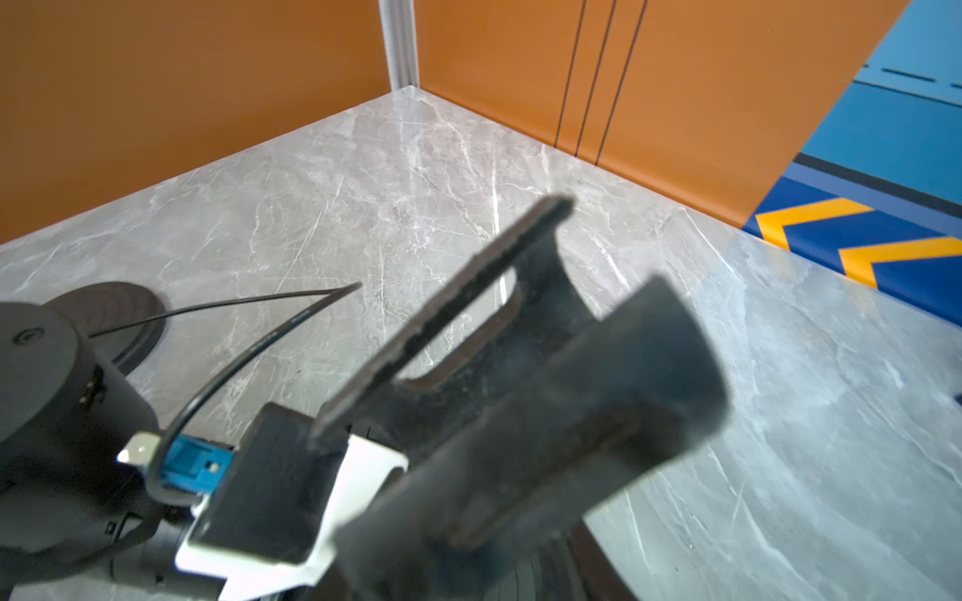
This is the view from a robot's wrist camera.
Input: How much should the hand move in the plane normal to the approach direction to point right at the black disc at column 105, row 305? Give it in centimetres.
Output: Left by 31.4 cm, then down by 4.9 cm
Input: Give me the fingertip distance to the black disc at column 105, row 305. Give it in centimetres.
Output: Approx. 36.9 cm
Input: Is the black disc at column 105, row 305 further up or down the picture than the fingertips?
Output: Up
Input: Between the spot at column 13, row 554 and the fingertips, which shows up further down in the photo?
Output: The spot at column 13, row 554
